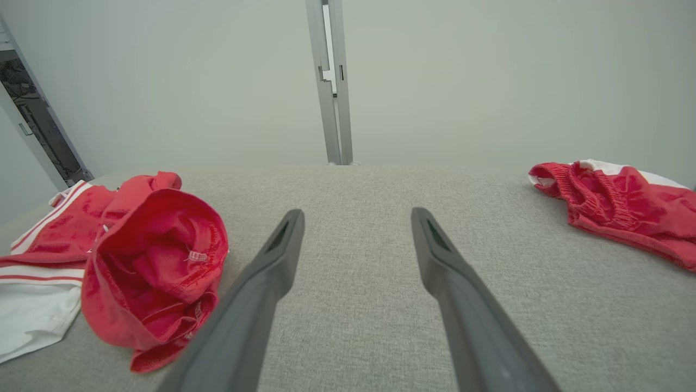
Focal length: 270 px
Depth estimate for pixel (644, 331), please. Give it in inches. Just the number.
7.1
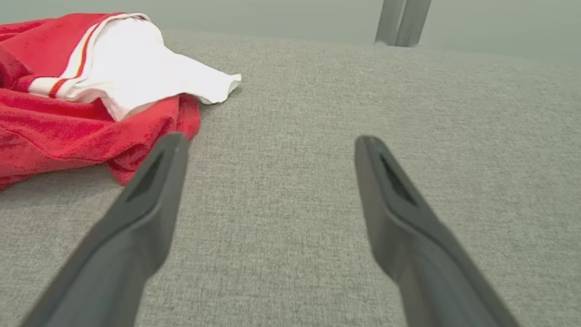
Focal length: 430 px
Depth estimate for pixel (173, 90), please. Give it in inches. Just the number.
9.7
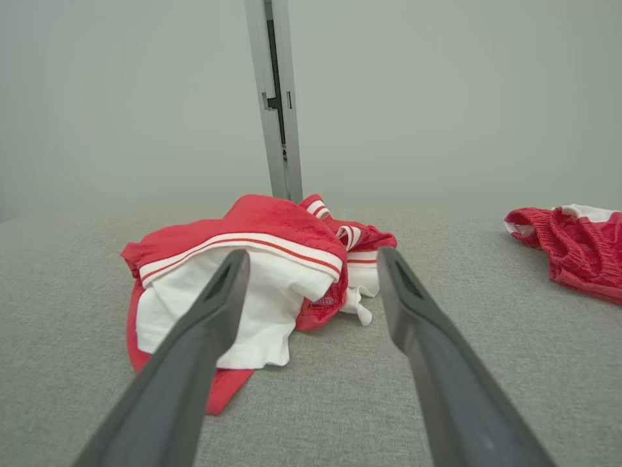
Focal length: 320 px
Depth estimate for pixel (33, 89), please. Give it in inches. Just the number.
29.1
